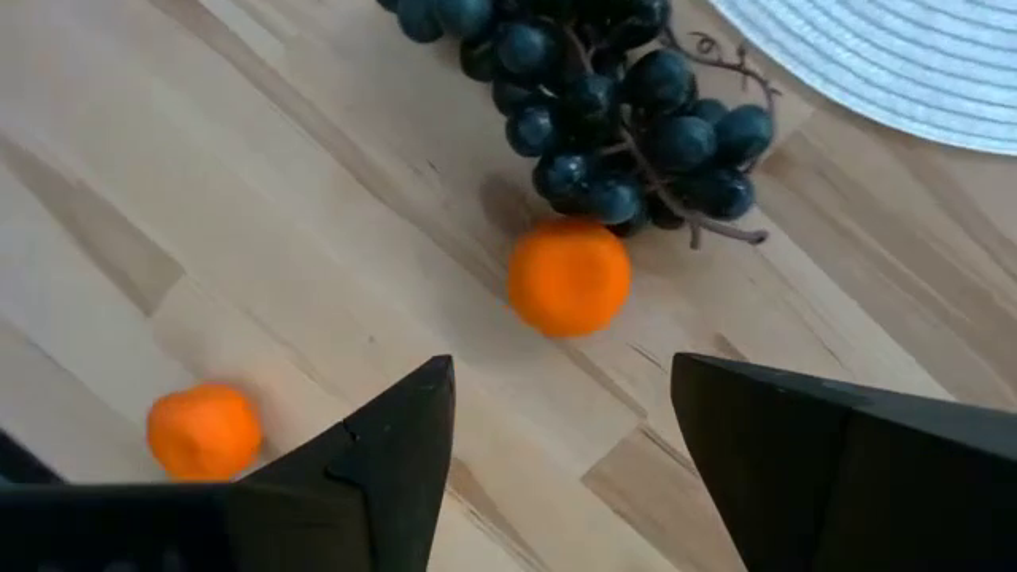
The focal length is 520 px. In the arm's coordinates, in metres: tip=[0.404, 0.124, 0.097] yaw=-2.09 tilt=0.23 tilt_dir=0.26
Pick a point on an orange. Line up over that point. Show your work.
Orange: pixel (569, 269)
Where the gripper would land: (582, 307)
Gap right in the image ≈ -0.005 m
Gap up in the image ≈ 0.012 m
Image right, in the arm's axes = (cos(yaw), sin(yaw)) = (cos(-2.09), sin(-2.09)) = (-0.496, -0.868)
Image up, in the arm's axes = (-sin(yaw), cos(yaw)) = (0.868, -0.496)
Move = gap right × image right + gap up × image up = -0.005 × (-0.496, -0.868) + 0.012 × (0.868, -0.496) = (0.013, -0.002) m
Target = tip + move = (0.404, 0.124) + (0.013, -0.002) = (0.417, 0.122) m
Length of the move = √(0.013² + (-0.002)²) = 0.013 m
Lined up already (within 0.02 m)? 0.013 < 0.02, so yes
